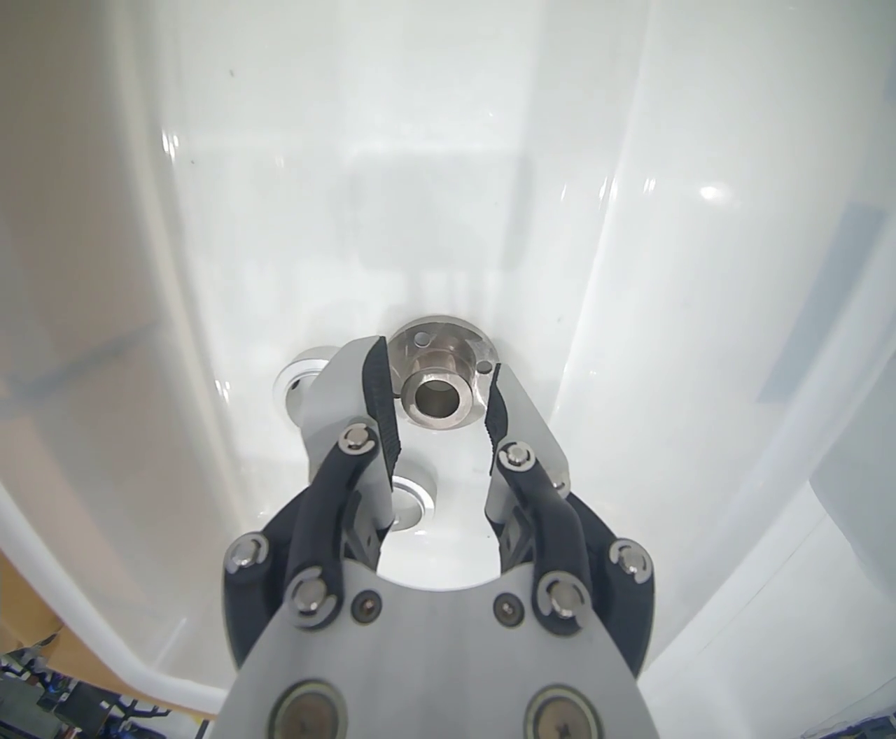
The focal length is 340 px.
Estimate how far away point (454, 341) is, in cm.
13.2
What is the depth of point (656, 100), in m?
0.107
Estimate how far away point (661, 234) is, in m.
0.126
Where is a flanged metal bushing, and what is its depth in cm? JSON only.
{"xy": [434, 395], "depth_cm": 13.3}
